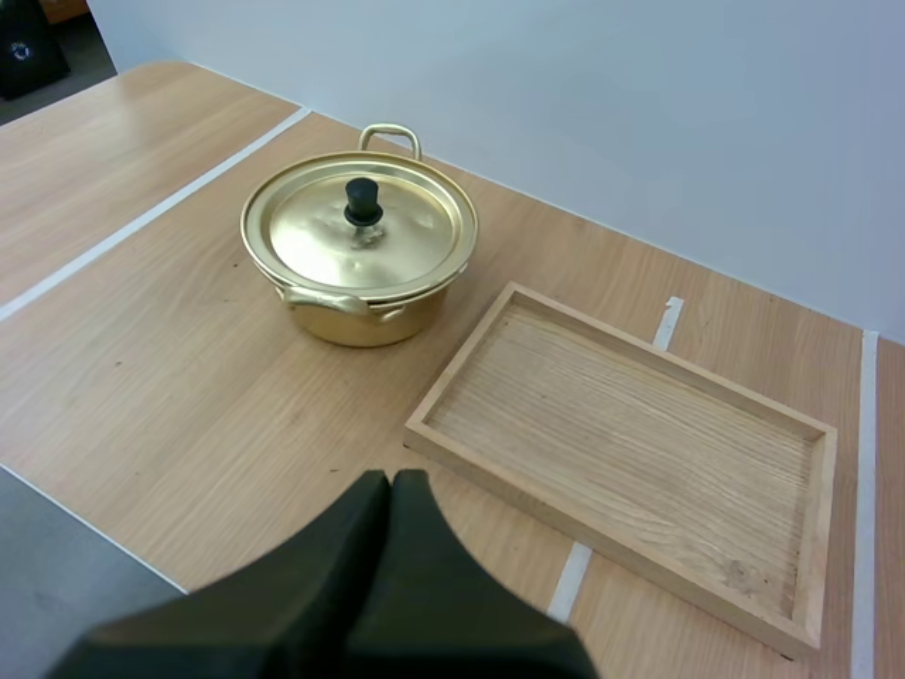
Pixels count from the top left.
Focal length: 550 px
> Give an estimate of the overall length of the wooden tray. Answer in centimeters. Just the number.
26.0
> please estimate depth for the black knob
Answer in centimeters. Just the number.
37.7
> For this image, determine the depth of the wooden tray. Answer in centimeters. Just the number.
38.5
